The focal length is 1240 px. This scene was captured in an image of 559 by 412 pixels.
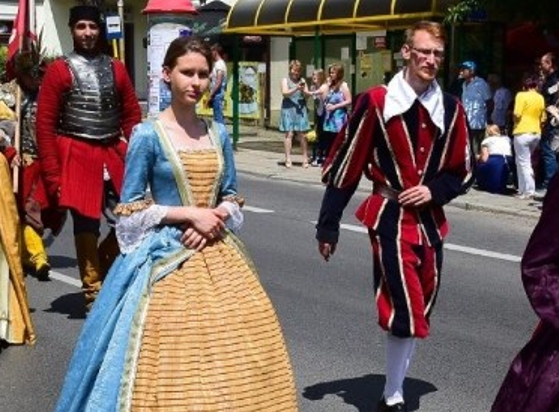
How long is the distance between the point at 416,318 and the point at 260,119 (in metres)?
22.9

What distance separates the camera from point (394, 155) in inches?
214

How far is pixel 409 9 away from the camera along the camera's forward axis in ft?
68.0

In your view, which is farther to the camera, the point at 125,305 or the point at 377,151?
the point at 377,151

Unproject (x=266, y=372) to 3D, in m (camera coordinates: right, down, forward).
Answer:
(-0.05, 0.60, 4.44)

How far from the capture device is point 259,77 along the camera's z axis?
27.1 meters

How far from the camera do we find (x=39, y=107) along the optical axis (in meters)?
7.59

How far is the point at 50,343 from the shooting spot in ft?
24.2

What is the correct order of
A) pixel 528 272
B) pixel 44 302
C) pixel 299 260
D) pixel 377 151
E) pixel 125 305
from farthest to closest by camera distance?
pixel 299 260 → pixel 44 302 → pixel 377 151 → pixel 125 305 → pixel 528 272

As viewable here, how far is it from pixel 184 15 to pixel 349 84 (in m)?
3.76

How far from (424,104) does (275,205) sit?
32.7 feet

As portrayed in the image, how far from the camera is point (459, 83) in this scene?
18.9 m

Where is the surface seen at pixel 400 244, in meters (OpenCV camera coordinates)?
(0.53, 0.17, 5.45)

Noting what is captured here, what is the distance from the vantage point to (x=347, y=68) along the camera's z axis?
2272cm

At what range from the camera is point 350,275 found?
1001 cm

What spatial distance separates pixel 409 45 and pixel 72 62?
2945 mm

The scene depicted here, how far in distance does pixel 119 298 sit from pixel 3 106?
351cm

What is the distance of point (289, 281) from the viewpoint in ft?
31.8

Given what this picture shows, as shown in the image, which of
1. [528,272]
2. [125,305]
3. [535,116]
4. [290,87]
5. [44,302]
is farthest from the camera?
[290,87]

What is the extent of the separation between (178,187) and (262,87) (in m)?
23.1

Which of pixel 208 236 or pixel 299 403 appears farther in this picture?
pixel 299 403

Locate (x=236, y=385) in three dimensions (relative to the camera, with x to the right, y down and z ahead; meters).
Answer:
(-0.15, 0.63, 4.33)

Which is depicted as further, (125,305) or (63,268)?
(63,268)
